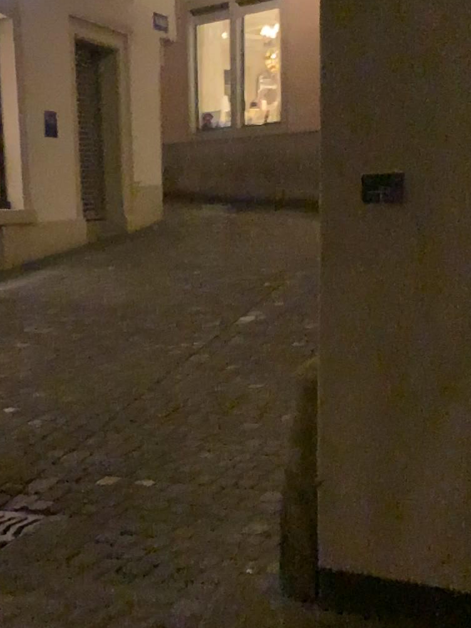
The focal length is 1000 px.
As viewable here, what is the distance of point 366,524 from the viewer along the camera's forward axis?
107 inches

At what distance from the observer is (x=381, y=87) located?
2.57m

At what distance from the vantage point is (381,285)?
2633 millimetres

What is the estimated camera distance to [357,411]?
2697 mm

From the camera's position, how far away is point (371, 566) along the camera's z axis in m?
2.73

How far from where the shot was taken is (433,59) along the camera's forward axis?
251cm

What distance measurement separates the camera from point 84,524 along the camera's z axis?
3692 mm

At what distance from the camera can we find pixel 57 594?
308 cm

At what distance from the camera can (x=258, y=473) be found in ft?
13.7
